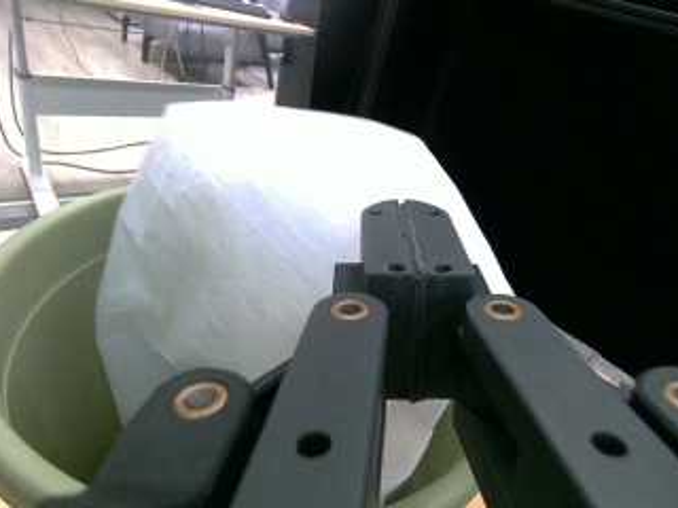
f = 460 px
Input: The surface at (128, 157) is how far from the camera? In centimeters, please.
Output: It's 214.5 centimeters away.
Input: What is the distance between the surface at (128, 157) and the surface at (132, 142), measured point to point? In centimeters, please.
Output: About 18.1 centimeters apart.
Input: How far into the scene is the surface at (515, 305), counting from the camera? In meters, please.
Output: 0.076 meters.
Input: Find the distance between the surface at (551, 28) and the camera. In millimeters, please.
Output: I'd estimate 1143 millimeters.
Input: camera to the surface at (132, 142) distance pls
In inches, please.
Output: 90.1 inches or so.
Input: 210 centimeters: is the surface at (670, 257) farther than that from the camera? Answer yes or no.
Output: no
